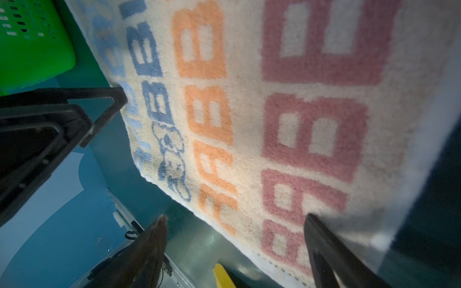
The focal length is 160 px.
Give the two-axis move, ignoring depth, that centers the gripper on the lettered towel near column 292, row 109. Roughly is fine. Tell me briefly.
Move 3 cm to the right and 6 cm up.
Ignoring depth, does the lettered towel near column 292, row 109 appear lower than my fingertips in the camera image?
No.
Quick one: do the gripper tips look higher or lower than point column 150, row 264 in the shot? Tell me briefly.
In the shot, the gripper tips appear higher than point column 150, row 264.
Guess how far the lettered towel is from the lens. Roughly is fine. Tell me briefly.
Roughly 8 cm from the viewpoint.
